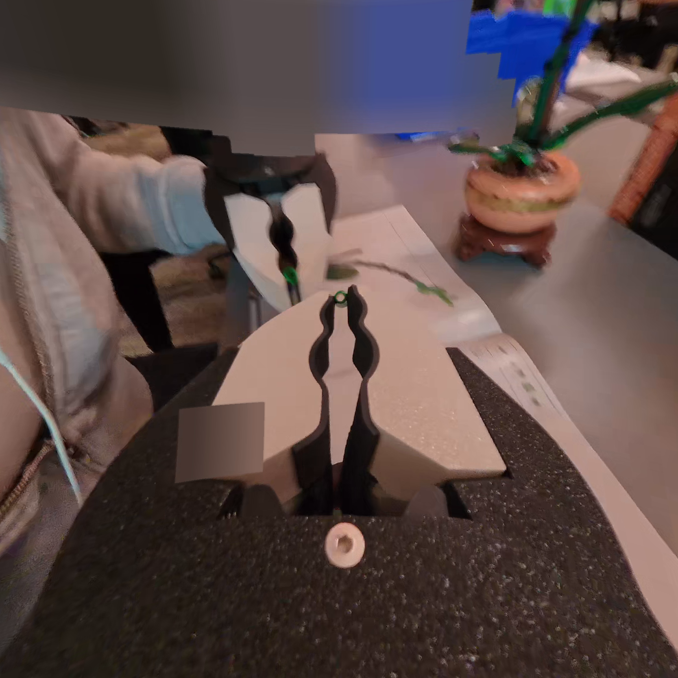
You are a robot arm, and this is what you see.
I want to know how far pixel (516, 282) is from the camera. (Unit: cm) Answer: The camera is 26.0 centimeters from pixel (516, 282).
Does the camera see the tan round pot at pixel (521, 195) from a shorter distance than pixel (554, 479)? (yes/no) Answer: no
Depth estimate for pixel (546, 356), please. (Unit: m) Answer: Approximately 0.214 meters.
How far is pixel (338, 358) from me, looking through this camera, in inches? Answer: Pixel (338, 358) sits about 9.2 inches away.
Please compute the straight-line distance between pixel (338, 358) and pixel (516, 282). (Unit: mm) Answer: It comes to 159 millimeters.
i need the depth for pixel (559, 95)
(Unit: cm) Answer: Looks like 50.2 centimeters.
